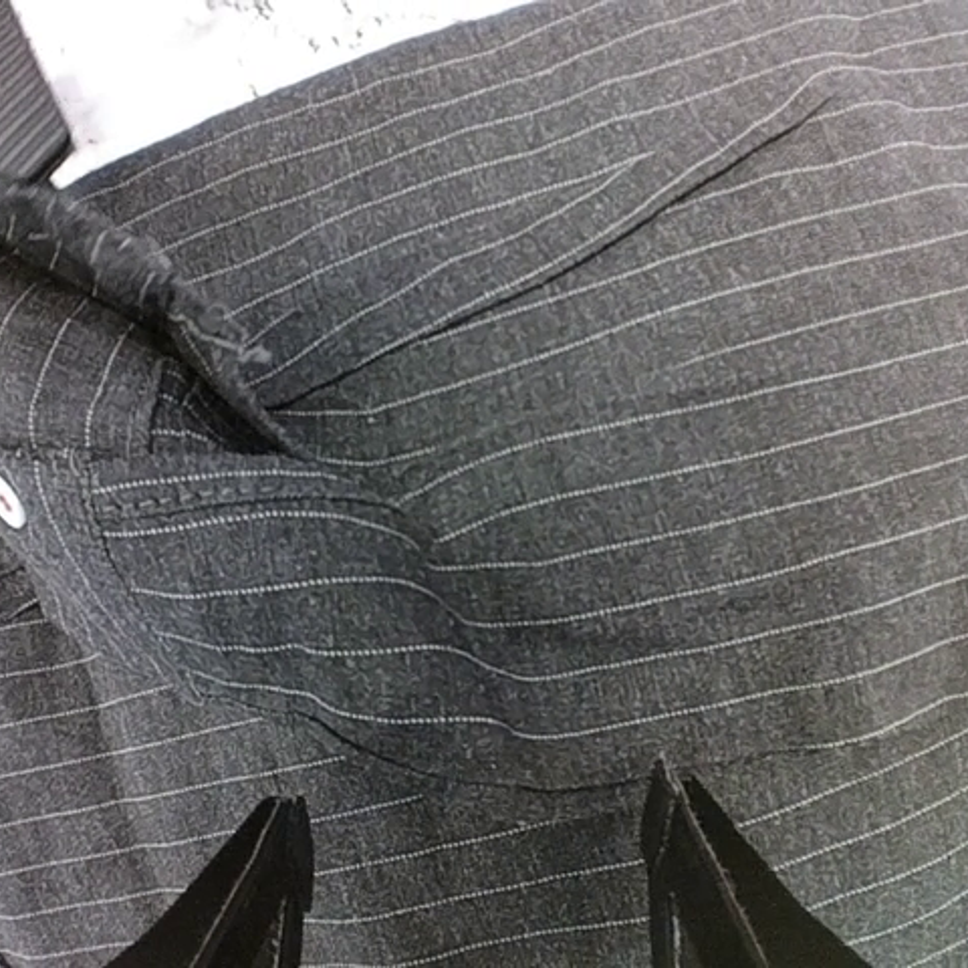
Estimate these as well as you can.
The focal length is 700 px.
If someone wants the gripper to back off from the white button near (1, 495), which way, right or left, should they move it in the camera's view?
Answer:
right
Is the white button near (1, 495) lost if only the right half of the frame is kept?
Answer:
yes
